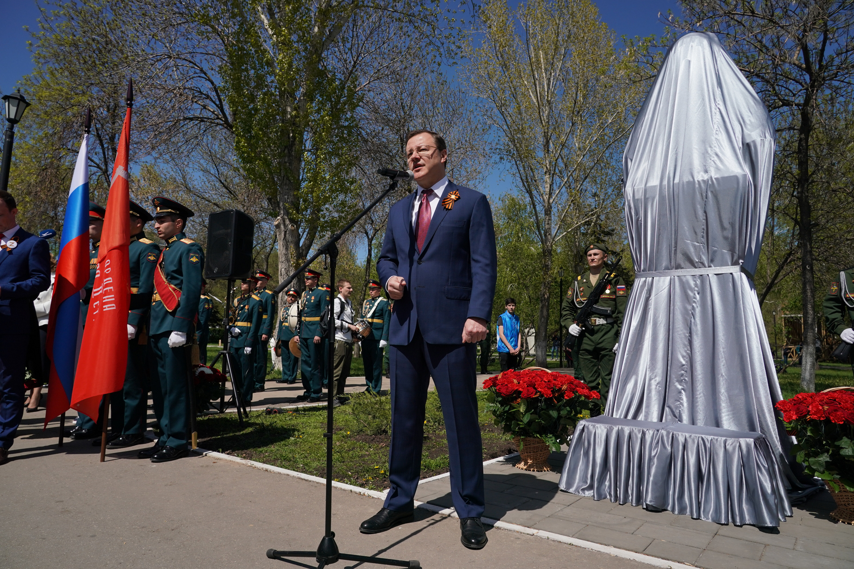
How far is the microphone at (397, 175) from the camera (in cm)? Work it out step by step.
Edges: (376, 172), (414, 177)
Actual size across the line of sight ~ 22.2 cm
Size in the image = sqrt((414 - 376)**2 + (177 - 172)**2) = 38 px
Focal length ~ 570 px
Depth = focal length * actual size / size in the image = 570 * 22.2 / 38 = 333.0 cm
